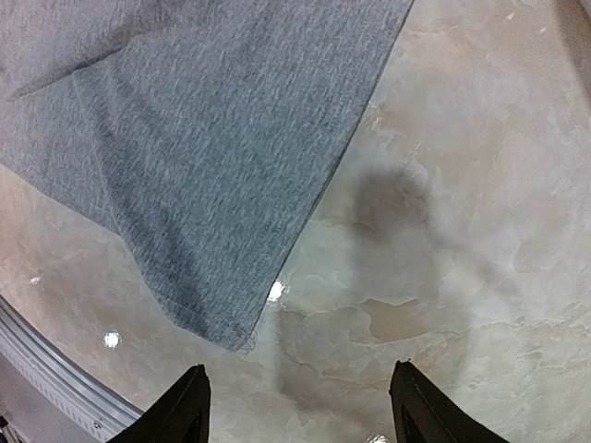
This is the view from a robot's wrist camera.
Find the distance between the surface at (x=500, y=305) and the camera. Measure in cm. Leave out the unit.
14.9
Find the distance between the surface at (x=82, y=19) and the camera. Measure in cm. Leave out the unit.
16.4
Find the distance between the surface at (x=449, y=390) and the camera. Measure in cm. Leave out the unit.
16.7
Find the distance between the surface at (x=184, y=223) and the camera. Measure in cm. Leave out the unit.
17.8
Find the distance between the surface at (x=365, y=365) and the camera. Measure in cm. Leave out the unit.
17.4
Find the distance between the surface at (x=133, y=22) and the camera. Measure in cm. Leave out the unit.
15.7
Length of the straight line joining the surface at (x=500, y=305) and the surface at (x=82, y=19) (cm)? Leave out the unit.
34.0
